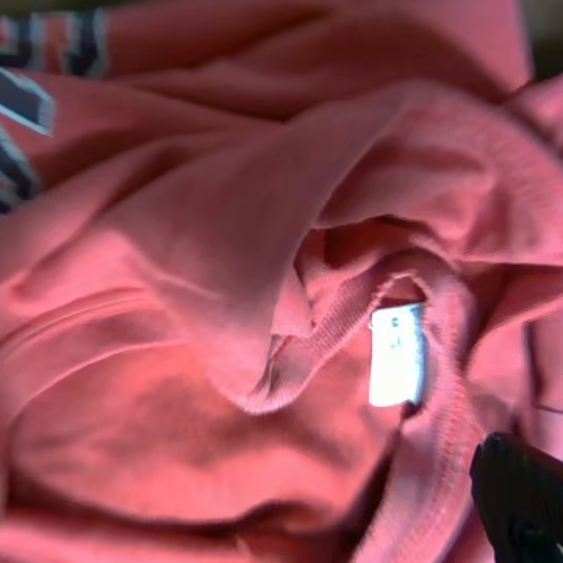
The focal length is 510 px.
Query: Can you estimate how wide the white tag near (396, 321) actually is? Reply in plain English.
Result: The white tag near (396, 321) measures 0.6 in across.
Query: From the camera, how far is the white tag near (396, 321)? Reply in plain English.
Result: The distance between the camera and the white tag near (396, 321) comes out to 6.0 in.
